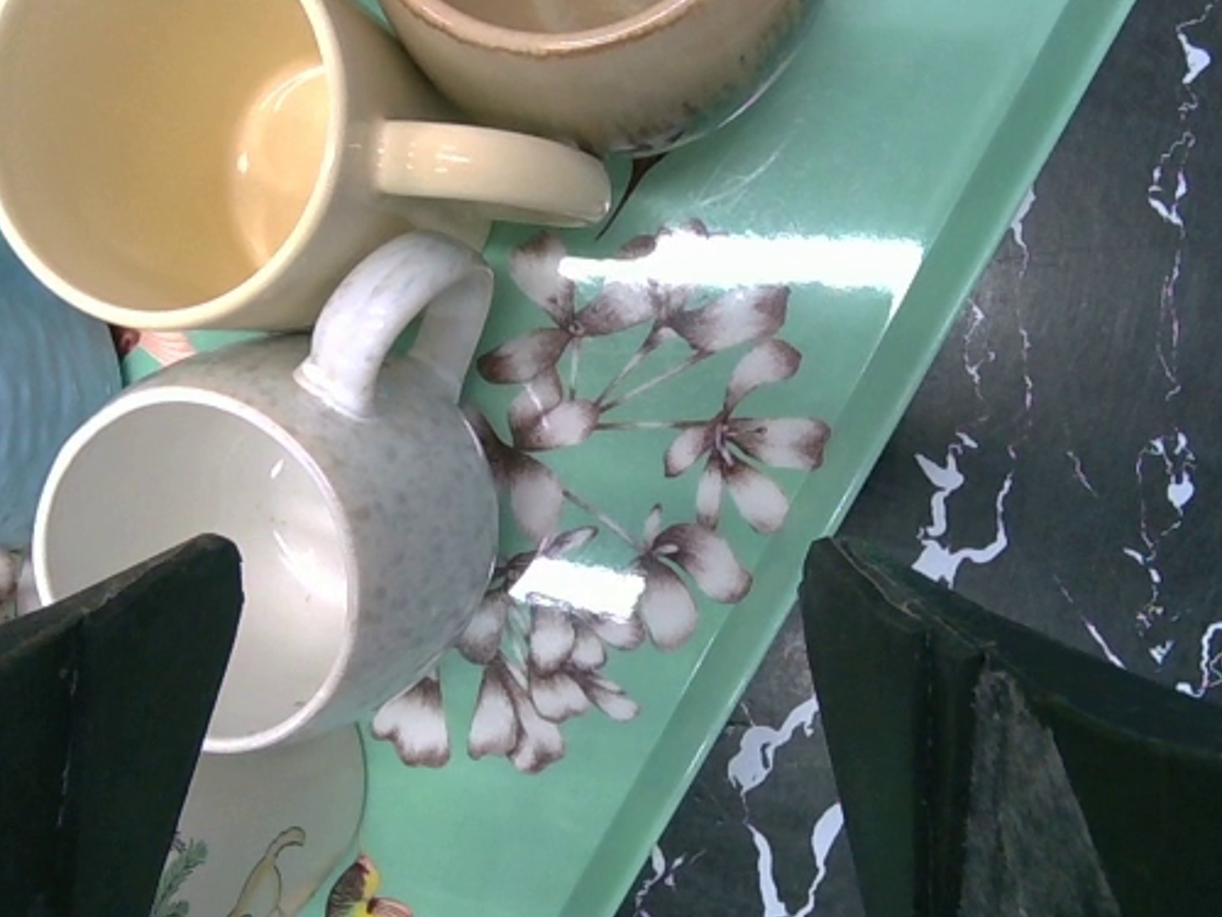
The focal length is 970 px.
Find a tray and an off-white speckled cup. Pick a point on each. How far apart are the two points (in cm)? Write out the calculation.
Tray: pixel (783, 270), depth ~ 25.0 cm
Off-white speckled cup: pixel (321, 453), depth ~ 19.0 cm
Gap in the image plane ~ 11.5 cm
Depth gap = 25.0 - 19.0 = 6.0 cm
Straight-line distance = sqrt(gap in the image plane**2 + depth gap**2) = sqrt(11.5**2 + 6.0**2) = 13.0 cm
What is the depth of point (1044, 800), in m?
0.078
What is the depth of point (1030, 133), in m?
0.225
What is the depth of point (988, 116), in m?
0.236
